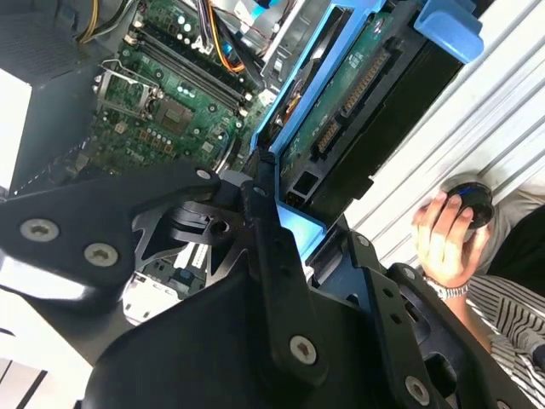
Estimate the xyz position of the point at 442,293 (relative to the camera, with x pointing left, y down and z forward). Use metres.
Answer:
(-0.270, 0.142, 0.527)

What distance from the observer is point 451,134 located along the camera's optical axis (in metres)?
0.437

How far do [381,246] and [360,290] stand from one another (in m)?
0.482

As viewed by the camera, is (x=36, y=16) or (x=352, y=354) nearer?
(x=352, y=354)

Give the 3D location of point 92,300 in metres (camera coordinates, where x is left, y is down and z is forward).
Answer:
(0.034, 0.018, 0.063)

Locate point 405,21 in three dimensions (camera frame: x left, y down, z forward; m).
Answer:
(-0.040, -0.054, 0.099)

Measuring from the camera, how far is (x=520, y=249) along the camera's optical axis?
0.719 m

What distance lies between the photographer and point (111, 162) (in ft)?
1.576

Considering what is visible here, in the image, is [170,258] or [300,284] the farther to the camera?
[170,258]

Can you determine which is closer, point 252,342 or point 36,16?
point 252,342

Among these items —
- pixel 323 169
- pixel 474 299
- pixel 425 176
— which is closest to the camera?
pixel 323 169

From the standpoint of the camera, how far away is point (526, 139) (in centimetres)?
43.2

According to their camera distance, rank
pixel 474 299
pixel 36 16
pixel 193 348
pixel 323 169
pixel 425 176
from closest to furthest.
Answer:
pixel 193 348 → pixel 323 169 → pixel 36 16 → pixel 425 176 → pixel 474 299

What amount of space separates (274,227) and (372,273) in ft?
0.108

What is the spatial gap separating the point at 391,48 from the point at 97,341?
10.8 cm

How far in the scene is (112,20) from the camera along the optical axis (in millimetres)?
376

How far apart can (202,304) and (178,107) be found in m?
0.396

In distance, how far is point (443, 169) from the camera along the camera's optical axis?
0.467 m

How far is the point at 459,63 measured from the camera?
0.099m

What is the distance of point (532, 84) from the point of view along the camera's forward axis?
1.299ft

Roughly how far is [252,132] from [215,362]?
0.397 meters

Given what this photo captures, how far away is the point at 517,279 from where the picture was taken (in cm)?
71.7

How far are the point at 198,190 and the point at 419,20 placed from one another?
0.080 meters
